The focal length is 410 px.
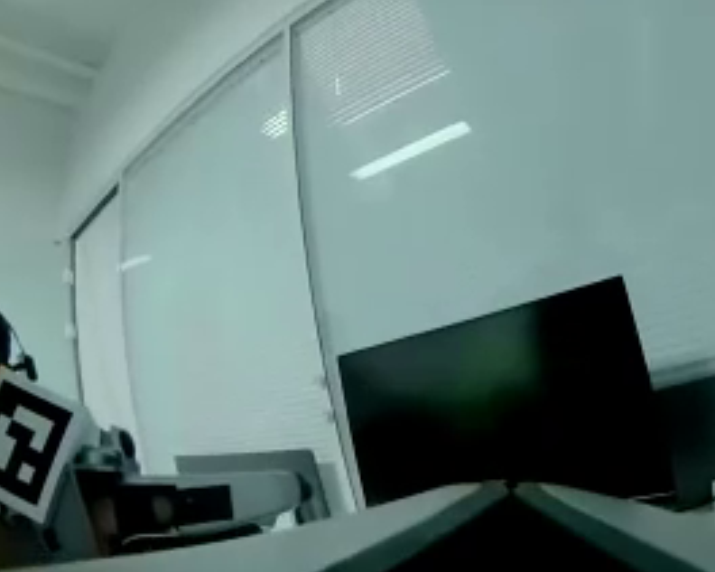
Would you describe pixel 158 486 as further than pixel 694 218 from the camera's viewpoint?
No

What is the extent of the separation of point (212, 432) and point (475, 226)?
3.868 feet

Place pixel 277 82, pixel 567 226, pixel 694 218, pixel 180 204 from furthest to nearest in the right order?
pixel 180 204, pixel 277 82, pixel 567 226, pixel 694 218

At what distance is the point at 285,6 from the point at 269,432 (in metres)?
1.489

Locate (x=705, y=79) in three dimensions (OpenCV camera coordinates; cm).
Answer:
(67.3, -44.4, 57.5)

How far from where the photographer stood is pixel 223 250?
4.842 feet

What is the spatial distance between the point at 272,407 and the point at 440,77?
1051mm

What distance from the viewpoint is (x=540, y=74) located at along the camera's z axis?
2.658ft

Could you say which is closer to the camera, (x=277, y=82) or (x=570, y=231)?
(x=570, y=231)

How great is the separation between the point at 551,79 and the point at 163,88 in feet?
6.265

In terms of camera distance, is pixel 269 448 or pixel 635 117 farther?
pixel 269 448

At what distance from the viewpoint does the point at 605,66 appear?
71.4 centimetres

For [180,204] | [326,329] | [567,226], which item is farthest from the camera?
[180,204]

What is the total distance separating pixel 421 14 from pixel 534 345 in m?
0.979

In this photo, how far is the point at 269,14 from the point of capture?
4.912ft

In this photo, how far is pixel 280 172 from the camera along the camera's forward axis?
131.4 centimetres

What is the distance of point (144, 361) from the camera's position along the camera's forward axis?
1.832 meters

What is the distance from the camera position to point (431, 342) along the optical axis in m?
0.750

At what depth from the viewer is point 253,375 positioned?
1330 mm

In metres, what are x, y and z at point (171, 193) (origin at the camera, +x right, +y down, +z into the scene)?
(-0.796, -0.379, 1.770)

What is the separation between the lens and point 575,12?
0.762 metres

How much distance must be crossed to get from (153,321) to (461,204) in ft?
4.791

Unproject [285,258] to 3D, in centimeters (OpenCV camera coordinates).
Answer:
(-21.3, -7.9, 125.9)
